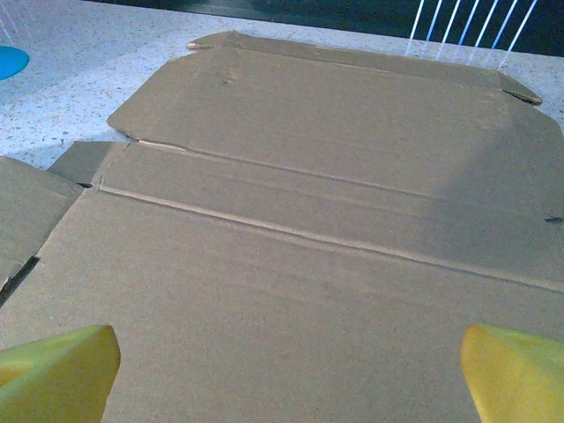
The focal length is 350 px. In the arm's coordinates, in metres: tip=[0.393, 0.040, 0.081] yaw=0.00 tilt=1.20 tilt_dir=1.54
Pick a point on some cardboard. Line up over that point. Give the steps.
Cardboard: pixel (318, 211)
Spot straight below the gripper: (278, 409)
Error right in the picture ≈ 0.025 m
Error up in the picture ≈ 0.113 m
Picture right, in the arm's axes = (cos(yaw), sin(yaw)) = (cos(0.00), sin(0.00)) = (1.000, 0.000)
Picture up, in the arm's axes = (-sin(yaw), cos(yaw)) = (0.000, 1.000)
Move = error right × picture right + error up × picture up = 0.025 × (1.000, 0.000) + 0.113 × (0.000, 1.000) = (0.025, 0.113) m
Goal = tip + move = (0.393, 0.040) + (0.025, 0.113) = (0.418, 0.153) m
Distance to move = √(0.025² + 0.113²) = 0.116 m
Lined up already (within 0.02 m)? 0.116 ≥ 0.02, so no
